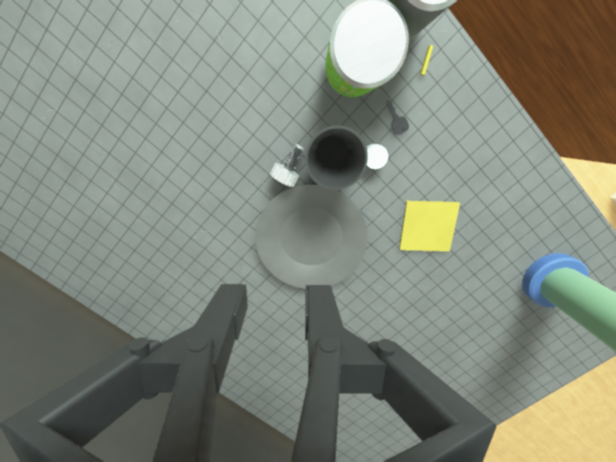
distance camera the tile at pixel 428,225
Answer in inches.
17.4 inches
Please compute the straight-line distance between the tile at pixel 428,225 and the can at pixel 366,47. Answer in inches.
10.6 inches
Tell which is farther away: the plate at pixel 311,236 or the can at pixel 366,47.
the plate
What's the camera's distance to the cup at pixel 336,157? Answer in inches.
16.1 inches
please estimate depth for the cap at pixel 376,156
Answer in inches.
15.4 inches
